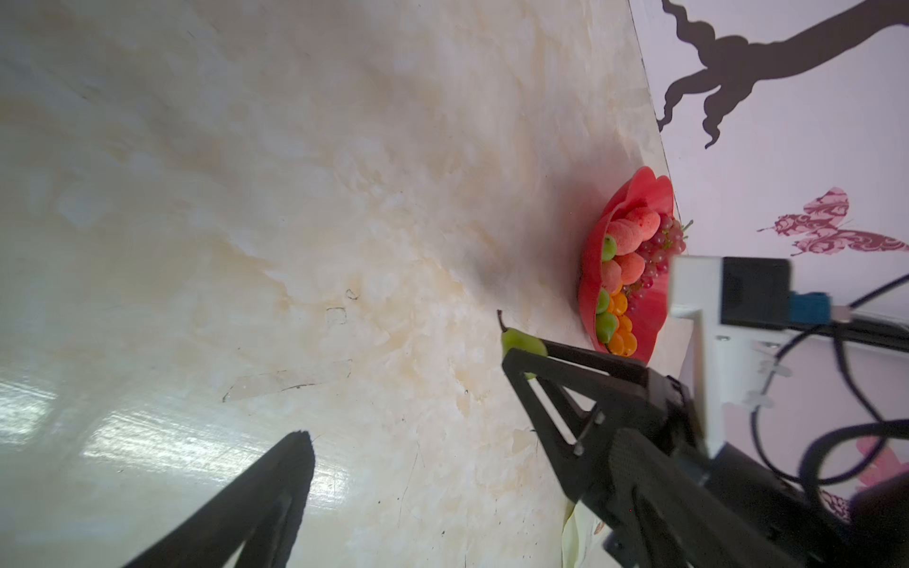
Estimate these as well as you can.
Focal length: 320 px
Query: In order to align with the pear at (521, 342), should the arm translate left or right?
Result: Confirmed: right.
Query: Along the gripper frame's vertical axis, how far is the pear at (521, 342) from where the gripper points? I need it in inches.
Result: Shift 1.9 in down.
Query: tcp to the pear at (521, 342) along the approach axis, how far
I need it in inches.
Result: About 4.3 in.
